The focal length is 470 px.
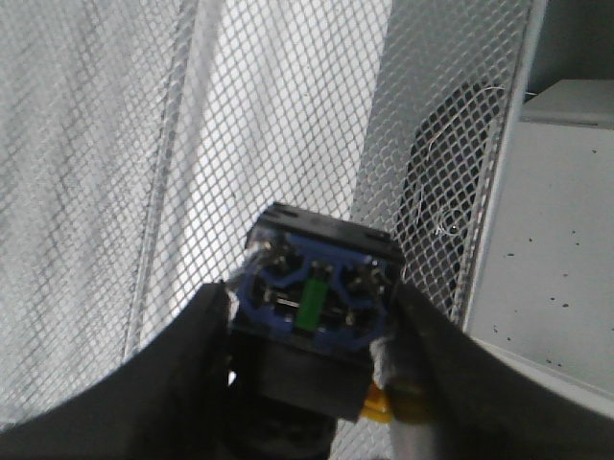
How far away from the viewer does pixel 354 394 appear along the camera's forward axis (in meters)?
0.103

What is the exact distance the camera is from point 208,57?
0.789 ft

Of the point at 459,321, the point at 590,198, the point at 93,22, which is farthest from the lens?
the point at 590,198

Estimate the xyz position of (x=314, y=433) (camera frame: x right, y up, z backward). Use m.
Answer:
(0.001, -0.050, -0.105)

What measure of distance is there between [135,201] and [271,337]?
0.536 feet

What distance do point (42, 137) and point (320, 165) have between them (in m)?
0.138

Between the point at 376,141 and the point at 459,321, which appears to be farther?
the point at 376,141

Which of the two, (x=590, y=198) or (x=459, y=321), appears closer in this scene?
(x=459, y=321)

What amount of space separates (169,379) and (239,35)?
20.2 centimetres

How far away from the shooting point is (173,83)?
24.1 cm

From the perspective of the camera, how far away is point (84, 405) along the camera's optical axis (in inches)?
2.65

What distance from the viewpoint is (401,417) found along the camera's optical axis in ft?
0.331

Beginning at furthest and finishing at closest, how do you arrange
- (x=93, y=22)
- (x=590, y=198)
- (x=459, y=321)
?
(x=590, y=198)
(x=93, y=22)
(x=459, y=321)

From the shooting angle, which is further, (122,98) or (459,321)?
(122,98)

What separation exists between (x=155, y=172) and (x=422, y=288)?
0.144m

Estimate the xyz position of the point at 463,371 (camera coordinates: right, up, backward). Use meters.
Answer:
(0.025, -0.027, -0.077)

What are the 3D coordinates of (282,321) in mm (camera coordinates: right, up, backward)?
(-6, -25, -104)

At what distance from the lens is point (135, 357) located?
0.268 ft

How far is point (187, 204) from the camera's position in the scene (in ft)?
0.807

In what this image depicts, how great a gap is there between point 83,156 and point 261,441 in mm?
182

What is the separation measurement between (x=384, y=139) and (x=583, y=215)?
0.537 meters

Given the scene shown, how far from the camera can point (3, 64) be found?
9.08 inches

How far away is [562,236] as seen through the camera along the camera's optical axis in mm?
684
